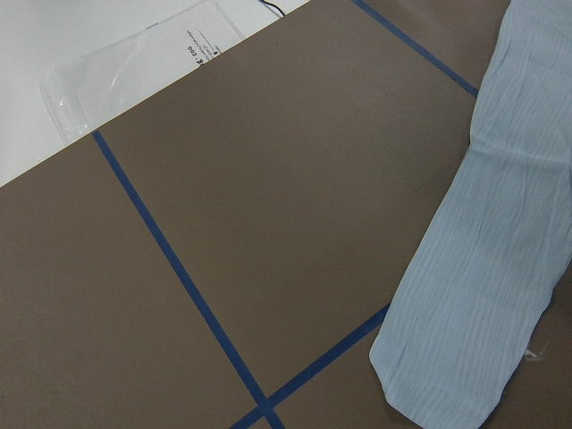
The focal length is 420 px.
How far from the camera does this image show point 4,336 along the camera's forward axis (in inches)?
17.07

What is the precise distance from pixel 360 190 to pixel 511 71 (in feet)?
0.809

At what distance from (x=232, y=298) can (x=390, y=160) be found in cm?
23.3

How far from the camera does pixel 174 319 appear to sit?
0.422 m

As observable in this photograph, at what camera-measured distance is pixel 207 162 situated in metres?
0.499

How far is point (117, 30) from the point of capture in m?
0.768

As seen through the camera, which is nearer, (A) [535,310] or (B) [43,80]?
(A) [535,310]

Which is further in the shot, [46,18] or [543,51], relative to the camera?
[46,18]

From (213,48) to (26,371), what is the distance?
1.827 feet

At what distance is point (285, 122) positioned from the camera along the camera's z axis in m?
0.511

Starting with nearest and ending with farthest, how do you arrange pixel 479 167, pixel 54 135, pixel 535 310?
1. pixel 535 310
2. pixel 479 167
3. pixel 54 135

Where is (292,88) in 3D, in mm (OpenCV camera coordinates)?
(8, -165, 533)

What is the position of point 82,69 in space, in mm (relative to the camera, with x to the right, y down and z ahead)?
(-360, -262, 734)

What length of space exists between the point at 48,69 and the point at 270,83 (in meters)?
0.464

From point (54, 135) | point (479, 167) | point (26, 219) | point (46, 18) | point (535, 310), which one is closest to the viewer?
point (535, 310)

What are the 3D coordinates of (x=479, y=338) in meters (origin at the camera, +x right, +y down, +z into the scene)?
(0.178, 0.112, 0.382)

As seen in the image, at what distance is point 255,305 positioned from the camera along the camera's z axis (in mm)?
420

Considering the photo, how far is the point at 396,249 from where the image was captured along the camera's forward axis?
42.8 cm

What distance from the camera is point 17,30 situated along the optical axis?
80.1 centimetres

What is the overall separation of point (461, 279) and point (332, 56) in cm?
32.7

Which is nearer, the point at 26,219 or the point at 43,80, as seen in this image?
the point at 26,219

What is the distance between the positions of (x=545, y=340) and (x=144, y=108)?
1.709ft

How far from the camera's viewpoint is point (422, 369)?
37.6cm
